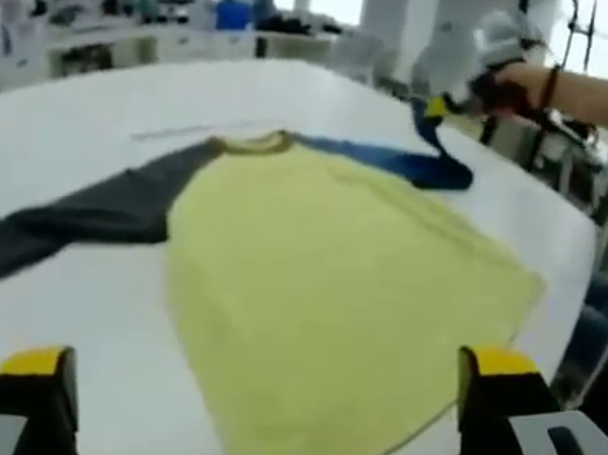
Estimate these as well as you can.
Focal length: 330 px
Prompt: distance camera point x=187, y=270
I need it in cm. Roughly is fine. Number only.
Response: 25

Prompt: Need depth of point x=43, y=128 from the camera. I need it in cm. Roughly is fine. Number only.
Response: 44

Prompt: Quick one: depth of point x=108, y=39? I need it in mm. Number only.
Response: 1708

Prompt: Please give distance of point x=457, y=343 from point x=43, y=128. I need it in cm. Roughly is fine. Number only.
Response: 68

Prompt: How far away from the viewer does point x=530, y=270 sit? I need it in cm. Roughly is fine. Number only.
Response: 34

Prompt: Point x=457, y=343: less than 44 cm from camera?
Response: yes

